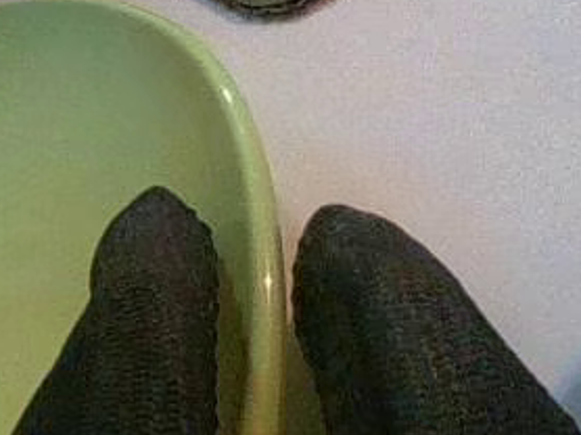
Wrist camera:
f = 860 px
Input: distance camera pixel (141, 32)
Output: 147 millimetres
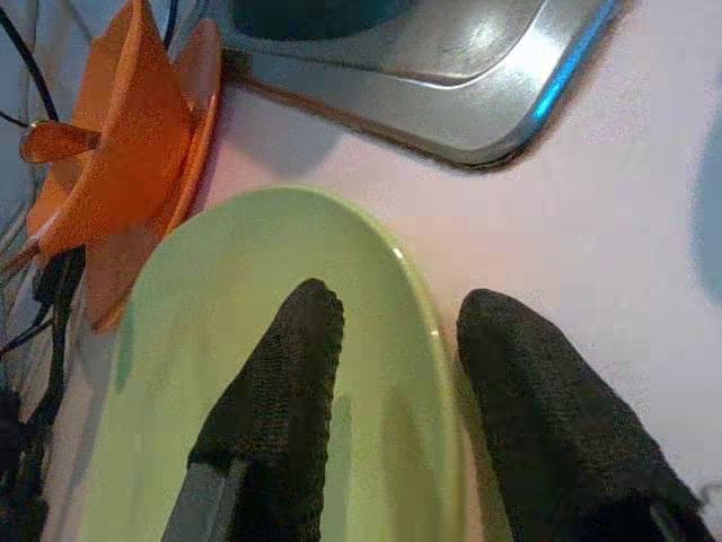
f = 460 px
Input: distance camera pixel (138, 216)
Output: 276 millimetres
